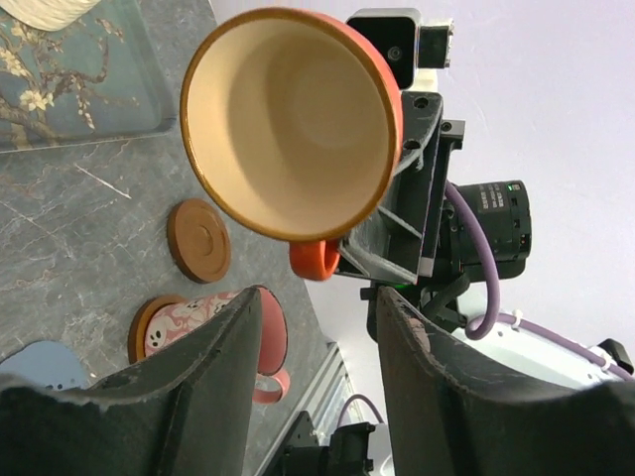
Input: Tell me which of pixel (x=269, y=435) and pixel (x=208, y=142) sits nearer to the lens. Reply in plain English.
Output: Pixel (x=208, y=142) is closer to the camera.
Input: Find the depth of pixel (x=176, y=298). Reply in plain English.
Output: Close to 477 millimeters.
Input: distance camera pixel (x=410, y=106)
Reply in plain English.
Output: Depth: 225 millimeters.
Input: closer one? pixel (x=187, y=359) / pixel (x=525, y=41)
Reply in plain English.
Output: Going with pixel (x=187, y=359).
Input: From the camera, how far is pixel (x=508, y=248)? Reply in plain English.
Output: 284 millimeters or so.
